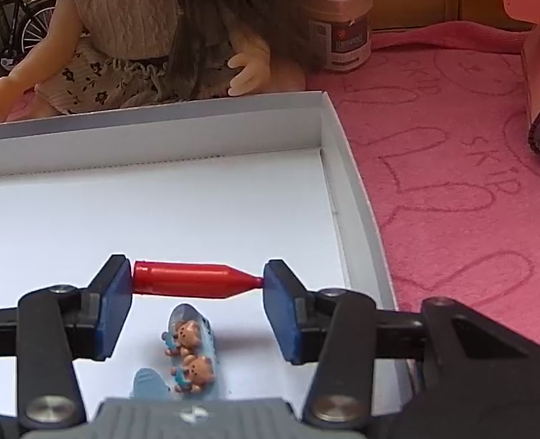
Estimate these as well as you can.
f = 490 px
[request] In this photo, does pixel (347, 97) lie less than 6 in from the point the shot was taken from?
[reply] nope
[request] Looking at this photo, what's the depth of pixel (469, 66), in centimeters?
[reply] 33.3 cm
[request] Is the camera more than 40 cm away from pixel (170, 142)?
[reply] nope
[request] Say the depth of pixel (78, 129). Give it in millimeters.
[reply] 253 mm
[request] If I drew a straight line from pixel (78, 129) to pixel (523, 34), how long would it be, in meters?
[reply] 0.333 m
